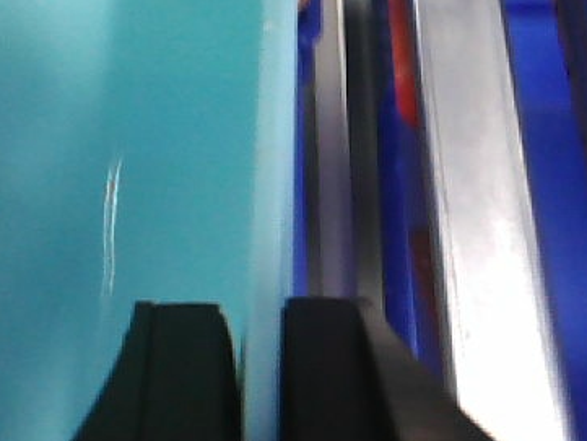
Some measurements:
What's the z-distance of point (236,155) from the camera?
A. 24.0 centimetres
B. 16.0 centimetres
A.

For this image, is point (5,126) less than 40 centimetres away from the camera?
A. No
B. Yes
B.

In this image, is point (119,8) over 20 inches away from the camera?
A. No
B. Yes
A.

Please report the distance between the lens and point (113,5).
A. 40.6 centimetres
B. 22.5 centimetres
B.

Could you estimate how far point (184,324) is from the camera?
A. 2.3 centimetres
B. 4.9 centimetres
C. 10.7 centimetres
C.

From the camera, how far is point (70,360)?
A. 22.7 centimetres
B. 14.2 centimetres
A.

